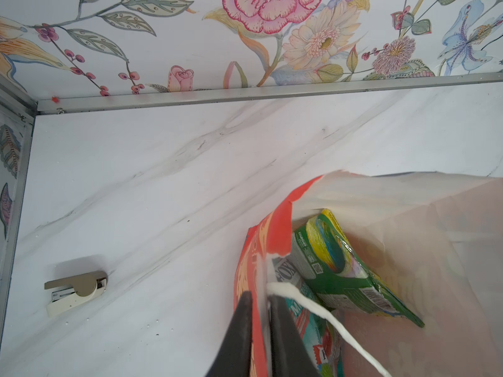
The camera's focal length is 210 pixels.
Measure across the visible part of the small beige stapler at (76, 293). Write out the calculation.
True size ≈ 3.4 cm
Endpoints: (73, 276), (79, 304)
Size in pixels = √((79 - 73)² + (304 - 276)²) = 29 px
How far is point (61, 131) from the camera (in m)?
0.354
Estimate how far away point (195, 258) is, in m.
0.320
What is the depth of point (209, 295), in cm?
30.8
